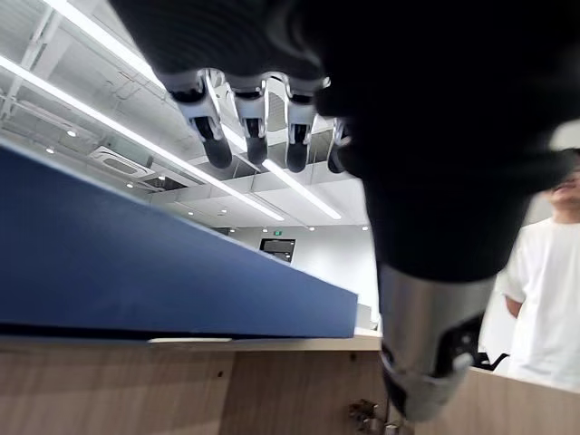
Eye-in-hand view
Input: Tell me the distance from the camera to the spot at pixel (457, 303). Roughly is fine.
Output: 7 cm
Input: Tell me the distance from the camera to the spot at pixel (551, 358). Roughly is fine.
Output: 83 cm
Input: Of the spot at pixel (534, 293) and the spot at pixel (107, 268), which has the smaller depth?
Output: the spot at pixel (107, 268)
